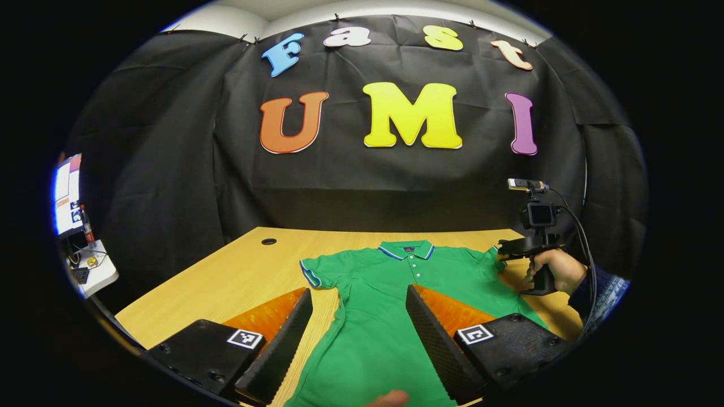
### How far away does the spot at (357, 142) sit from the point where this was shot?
56.3 cm.

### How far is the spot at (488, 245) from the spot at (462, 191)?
22.7 cm.

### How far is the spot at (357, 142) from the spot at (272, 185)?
35.8 cm.

